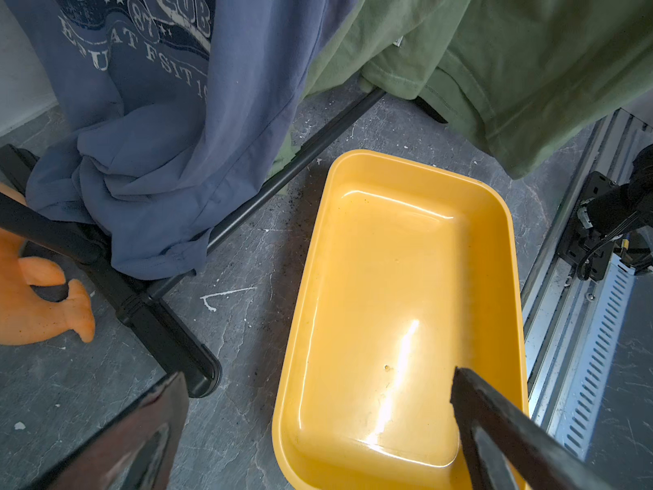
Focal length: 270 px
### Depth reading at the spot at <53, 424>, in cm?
27.8

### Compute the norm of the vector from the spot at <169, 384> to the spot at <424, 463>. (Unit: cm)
33.2

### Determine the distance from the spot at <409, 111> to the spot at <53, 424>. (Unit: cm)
63.0

